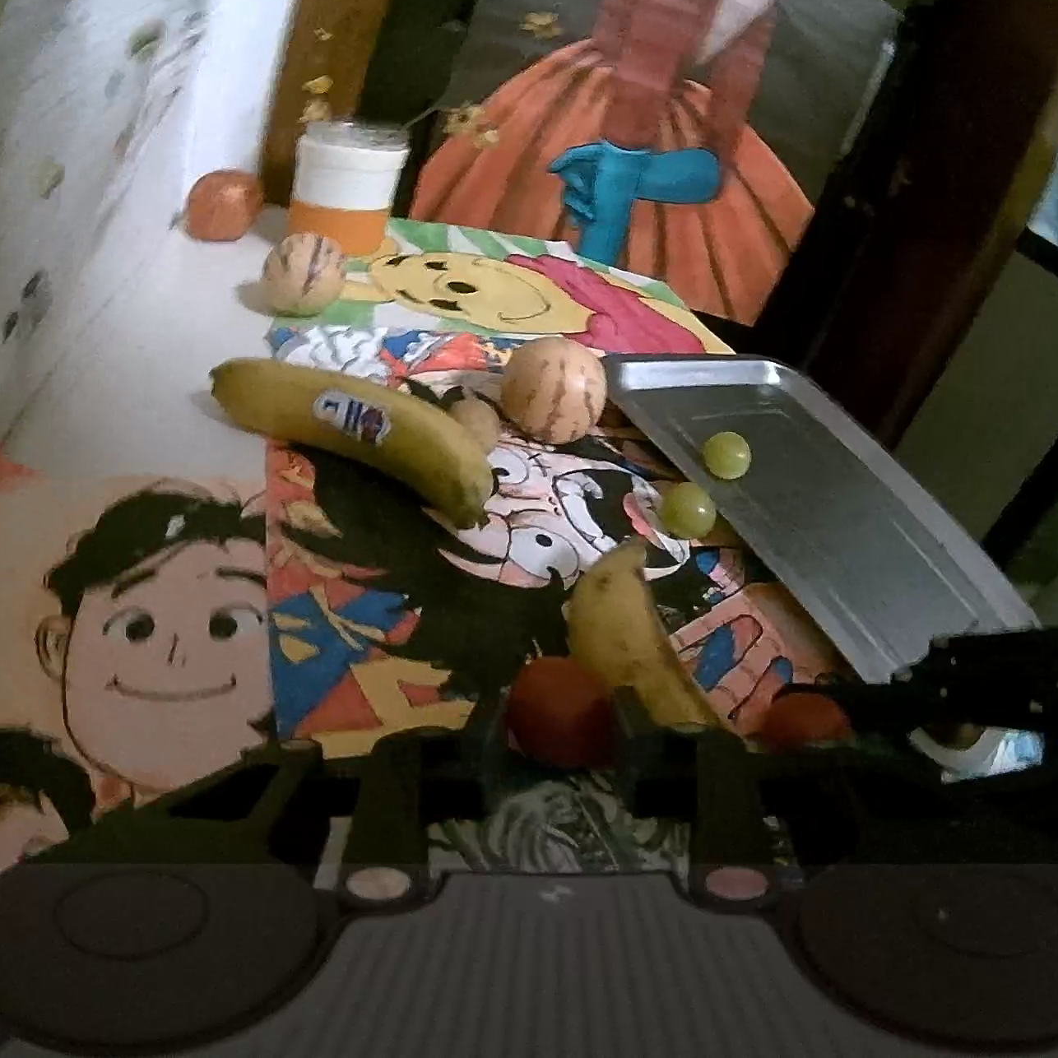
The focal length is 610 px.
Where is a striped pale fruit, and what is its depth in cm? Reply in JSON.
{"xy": [554, 383], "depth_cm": 27.3}
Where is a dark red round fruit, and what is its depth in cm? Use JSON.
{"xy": [559, 707], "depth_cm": 14.8}
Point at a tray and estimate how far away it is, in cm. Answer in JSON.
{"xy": [856, 540], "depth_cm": 32.4}
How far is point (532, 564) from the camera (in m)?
0.233
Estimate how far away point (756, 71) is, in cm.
61.3
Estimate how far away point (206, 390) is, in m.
0.245
